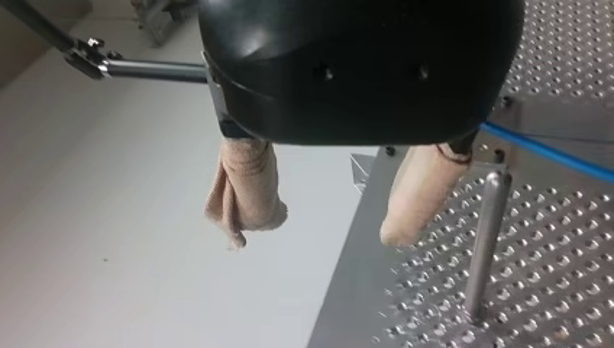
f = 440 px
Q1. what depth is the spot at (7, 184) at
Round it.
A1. 1.7 m

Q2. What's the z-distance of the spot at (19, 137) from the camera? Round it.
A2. 1.9 m

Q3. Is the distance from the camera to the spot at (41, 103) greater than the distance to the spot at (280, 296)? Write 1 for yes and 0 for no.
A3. 1

